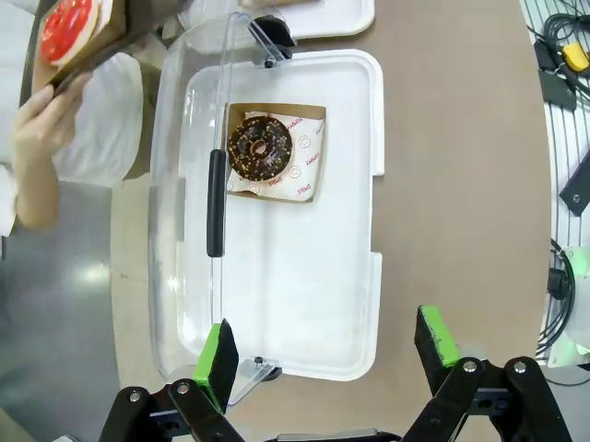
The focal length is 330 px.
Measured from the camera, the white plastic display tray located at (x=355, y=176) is 0.436 m away.
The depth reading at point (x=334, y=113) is 0.442 m.
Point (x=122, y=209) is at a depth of 1.598 m.
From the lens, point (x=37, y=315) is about 1.909 m away.
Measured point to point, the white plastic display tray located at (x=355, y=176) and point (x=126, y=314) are 1.607 m apart.
